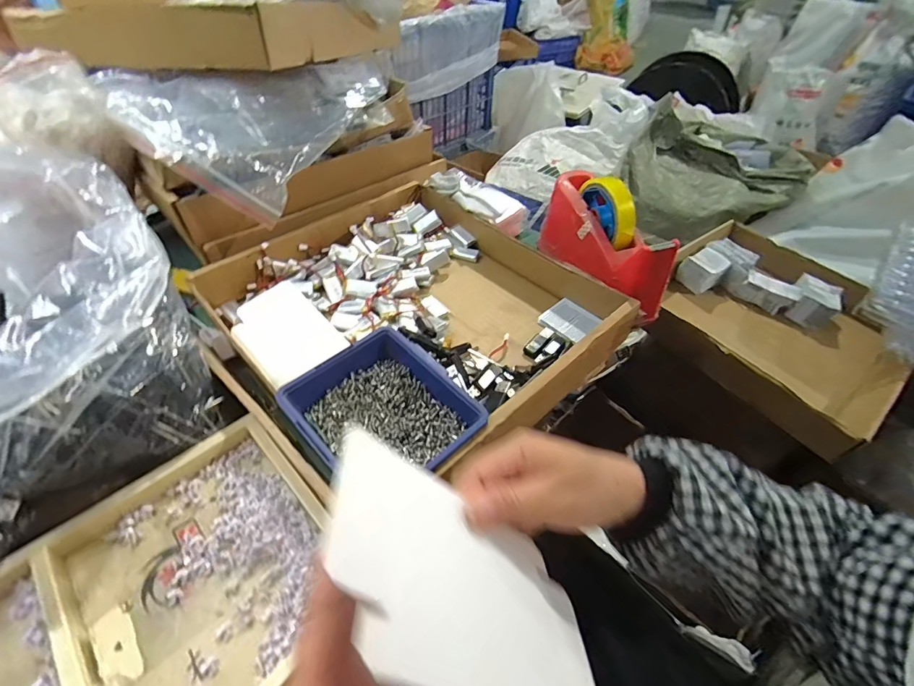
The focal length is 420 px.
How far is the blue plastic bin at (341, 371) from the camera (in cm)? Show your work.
Opposite edges: (320, 460), (444, 369)
Actual size ≈ 13.3 cm
Apparent size = √((444 - 320)² + (460 - 369)²) = 154 px
Distance from the camera = focal length × actual size / apparent size = 420 × 13.3 / 154 = 36.3 cm
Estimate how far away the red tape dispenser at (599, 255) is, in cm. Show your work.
Opposite edges: (550, 201), (669, 281)
Actual size ≈ 17.4 cm
Apparent size = √((669 - 550)² + (281 - 201)²) = 143 px
Distance from the camera = focal length × actual size / apparent size = 420 × 17.4 / 143 = 51.1 cm
